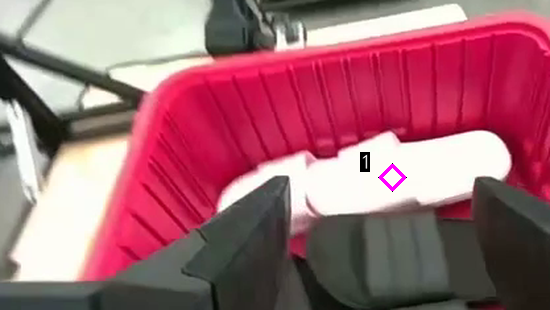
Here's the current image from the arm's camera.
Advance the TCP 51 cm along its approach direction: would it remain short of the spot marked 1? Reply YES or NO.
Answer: NO
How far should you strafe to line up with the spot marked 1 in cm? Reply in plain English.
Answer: Estimate: 4.9 cm to the right.
